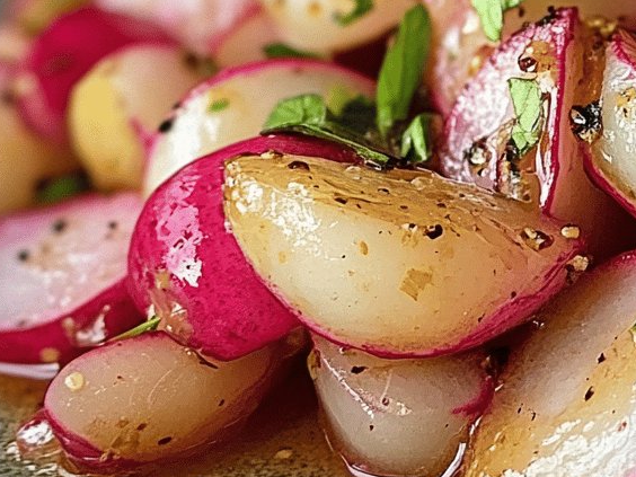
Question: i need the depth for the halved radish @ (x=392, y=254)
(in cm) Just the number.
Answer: 19.6

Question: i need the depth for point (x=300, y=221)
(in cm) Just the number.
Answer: 19.7

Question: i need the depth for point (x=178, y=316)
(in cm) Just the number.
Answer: 20.7

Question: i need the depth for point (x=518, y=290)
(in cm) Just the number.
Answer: 19.9

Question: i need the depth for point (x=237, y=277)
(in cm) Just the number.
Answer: 20.4

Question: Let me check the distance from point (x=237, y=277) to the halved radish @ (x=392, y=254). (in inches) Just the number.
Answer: 0.6

